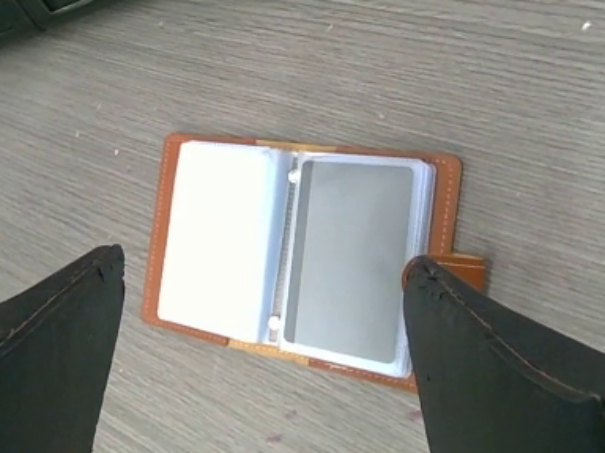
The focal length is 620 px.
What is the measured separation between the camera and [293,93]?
30.4 centimetres

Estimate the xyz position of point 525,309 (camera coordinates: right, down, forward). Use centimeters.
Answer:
(9.0, 3.3, 25.6)

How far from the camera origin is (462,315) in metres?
0.107

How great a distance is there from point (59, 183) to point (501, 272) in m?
0.261

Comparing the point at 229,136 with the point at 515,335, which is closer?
the point at 515,335

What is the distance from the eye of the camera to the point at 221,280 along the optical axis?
30.7 cm

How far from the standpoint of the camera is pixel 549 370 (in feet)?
0.266

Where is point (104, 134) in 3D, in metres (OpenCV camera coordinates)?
(-0.117, -0.054, 0.357)

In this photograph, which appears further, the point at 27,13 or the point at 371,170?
the point at 27,13

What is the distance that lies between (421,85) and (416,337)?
166 mm

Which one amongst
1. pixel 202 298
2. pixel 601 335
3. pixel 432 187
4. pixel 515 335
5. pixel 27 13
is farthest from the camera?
pixel 27 13

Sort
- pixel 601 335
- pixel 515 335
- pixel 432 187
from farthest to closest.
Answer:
pixel 432 187, pixel 601 335, pixel 515 335

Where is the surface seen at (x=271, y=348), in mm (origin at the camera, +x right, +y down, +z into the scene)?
(-15, 58, 300)

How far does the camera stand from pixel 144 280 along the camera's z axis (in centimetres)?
33.5

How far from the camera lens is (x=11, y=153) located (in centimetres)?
39.1

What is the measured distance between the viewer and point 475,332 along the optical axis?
0.101m

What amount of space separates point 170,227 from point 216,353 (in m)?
0.069

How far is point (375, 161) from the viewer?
275 millimetres

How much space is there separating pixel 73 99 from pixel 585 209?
0.289 metres

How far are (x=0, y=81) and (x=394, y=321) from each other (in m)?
0.307

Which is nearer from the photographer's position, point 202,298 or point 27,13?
point 202,298

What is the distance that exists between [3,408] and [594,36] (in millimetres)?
248

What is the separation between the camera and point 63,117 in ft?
1.220
